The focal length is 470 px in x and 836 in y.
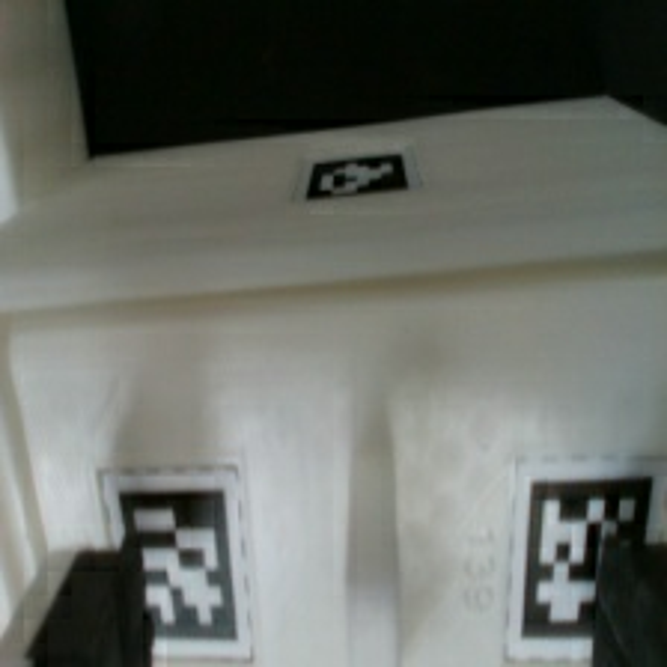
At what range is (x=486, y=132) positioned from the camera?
94mm

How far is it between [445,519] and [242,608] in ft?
0.128

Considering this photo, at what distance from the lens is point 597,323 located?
0.072 meters

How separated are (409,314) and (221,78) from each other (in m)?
0.073

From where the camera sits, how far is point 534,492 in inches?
3.13

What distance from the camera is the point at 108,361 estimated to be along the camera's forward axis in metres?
0.080

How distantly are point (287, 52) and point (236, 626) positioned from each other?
78 mm

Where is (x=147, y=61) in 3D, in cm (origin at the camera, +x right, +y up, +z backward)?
(-4.9, 3.9, -12.2)

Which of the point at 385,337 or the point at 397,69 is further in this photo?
the point at 397,69

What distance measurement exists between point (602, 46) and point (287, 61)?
0.258ft

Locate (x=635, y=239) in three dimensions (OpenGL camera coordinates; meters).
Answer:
(0.044, 0.007, -0.071)

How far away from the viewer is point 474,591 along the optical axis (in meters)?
0.085

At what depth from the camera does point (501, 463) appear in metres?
0.078

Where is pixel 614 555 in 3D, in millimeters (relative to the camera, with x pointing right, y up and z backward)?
(46, -21, -79)

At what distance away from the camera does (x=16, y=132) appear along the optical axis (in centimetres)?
10.2

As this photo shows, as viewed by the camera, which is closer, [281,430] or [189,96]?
[281,430]

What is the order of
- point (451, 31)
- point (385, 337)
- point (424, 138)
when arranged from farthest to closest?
1. point (451, 31)
2. point (424, 138)
3. point (385, 337)

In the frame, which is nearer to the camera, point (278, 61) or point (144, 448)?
point (144, 448)

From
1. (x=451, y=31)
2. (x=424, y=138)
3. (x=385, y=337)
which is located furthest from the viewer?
(x=451, y=31)

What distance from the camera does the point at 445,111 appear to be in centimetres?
12.2

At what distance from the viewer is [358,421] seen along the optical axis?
3.06 inches

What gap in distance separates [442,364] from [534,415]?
1.6 centimetres

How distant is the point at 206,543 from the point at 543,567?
6.0 cm
